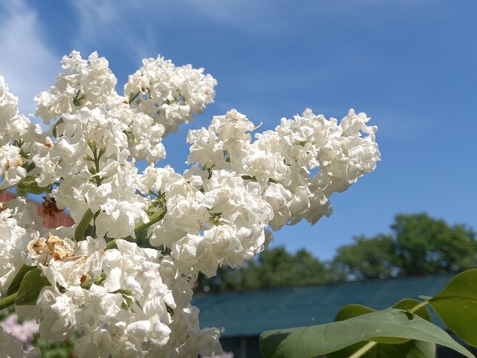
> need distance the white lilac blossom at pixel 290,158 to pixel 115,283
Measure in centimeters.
12.7
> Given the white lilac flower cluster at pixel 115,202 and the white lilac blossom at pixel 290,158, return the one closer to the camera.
white lilac flower cluster
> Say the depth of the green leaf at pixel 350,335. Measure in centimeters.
35.8
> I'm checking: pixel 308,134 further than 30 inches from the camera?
no
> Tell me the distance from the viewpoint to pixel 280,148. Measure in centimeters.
42.0
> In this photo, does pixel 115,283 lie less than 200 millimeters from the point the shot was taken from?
no
